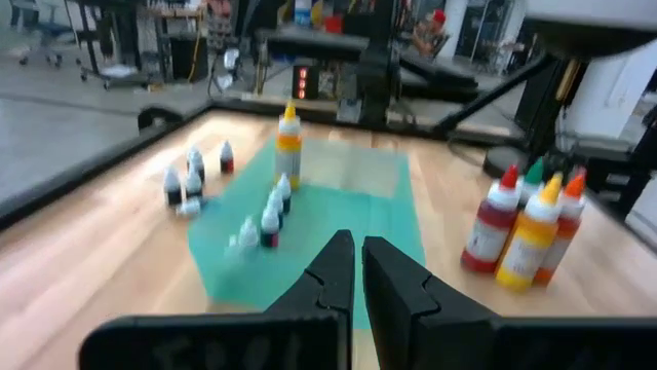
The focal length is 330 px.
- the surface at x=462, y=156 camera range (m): 0.73
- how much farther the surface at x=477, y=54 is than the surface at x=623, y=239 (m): 3.90
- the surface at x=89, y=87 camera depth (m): 2.88
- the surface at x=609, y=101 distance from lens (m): 3.60
